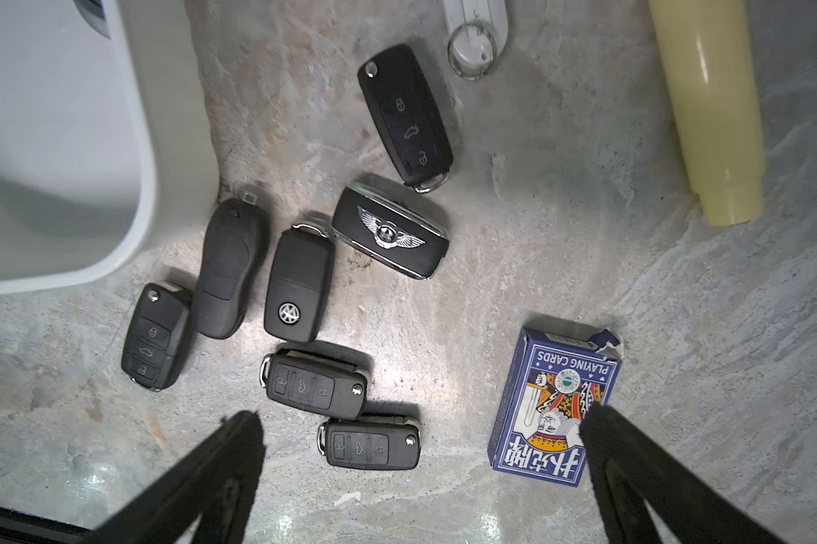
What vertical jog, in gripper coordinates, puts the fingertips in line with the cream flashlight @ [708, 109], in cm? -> up 9
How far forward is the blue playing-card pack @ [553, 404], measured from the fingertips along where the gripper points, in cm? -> 9
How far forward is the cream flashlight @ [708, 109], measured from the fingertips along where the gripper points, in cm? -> 13
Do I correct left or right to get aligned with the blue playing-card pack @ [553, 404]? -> right
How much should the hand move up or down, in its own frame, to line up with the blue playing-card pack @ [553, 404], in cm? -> down 7
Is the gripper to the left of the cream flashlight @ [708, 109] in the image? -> Yes.
